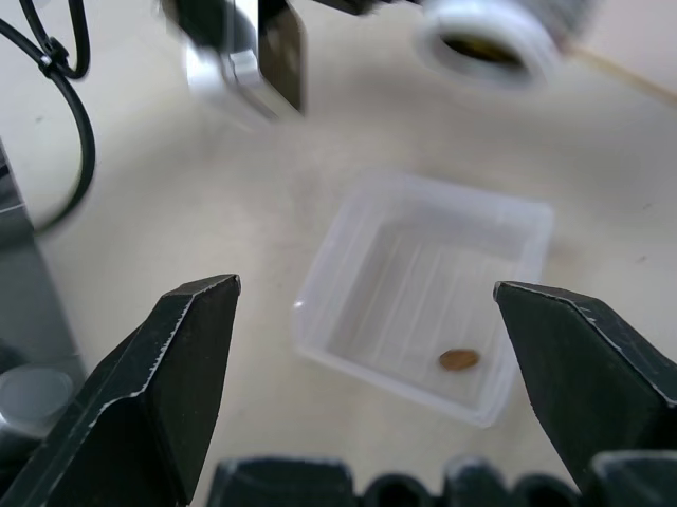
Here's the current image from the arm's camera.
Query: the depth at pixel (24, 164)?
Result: 33.9 centimetres.
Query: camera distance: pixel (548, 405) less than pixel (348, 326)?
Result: Yes.
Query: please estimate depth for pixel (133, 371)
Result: 6.0 centimetres.
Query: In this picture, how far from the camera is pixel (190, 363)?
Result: 7.1 centimetres.
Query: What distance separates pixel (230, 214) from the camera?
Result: 28.2 centimetres.
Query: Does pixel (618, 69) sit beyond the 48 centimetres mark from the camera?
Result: No.
